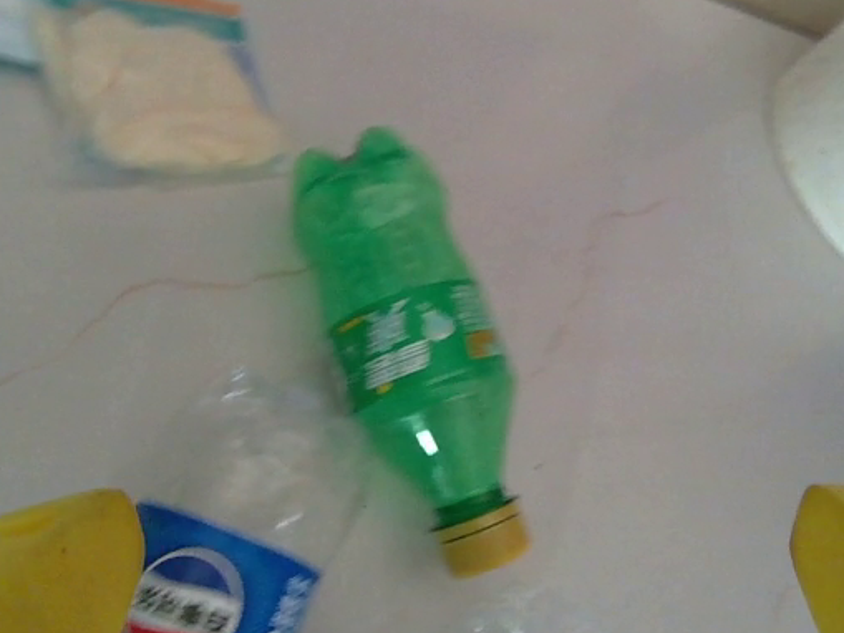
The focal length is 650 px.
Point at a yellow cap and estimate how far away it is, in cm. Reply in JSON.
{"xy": [485, 539], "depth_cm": 21.1}
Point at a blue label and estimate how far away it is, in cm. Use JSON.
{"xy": [221, 595], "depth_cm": 15.7}
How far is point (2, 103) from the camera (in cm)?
23.9
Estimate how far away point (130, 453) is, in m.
0.211
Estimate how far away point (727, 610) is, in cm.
29.2
